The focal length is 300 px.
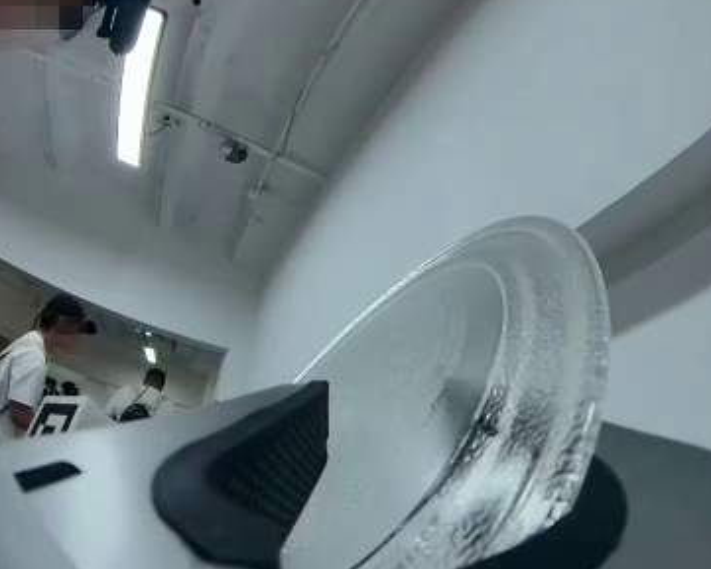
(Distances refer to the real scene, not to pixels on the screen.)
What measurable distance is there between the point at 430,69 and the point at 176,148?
2.08m

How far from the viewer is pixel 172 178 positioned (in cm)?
239.3

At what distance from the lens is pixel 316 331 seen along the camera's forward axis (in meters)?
1.38

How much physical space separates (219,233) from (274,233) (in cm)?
70.4

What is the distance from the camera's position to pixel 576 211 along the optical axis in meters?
0.43

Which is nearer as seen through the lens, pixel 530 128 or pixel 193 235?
pixel 530 128

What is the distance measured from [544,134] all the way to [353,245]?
90.7cm

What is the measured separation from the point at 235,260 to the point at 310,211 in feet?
4.35

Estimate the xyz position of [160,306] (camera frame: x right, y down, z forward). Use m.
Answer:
(-1.864, 0.240, 2.641)

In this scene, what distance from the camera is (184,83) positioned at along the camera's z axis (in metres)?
1.72

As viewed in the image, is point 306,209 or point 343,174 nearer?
point 343,174

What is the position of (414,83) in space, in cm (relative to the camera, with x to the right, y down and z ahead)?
(29.3, -104.5, 131.9)

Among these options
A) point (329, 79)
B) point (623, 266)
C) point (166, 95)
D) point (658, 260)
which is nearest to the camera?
point (658, 260)

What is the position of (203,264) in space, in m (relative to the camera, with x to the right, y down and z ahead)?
(-1.618, -0.184, 3.035)

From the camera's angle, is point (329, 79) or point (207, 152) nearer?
point (329, 79)

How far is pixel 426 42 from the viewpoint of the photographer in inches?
53.84

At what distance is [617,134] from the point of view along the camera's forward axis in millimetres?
370

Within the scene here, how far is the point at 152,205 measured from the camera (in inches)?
108.67

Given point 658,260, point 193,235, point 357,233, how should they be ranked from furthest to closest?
point 193,235 > point 357,233 > point 658,260

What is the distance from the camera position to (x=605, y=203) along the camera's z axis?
0.38 m

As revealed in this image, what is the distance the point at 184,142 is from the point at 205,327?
169.8 cm

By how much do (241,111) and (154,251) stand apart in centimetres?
176.5

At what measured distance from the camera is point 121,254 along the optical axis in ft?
8.49
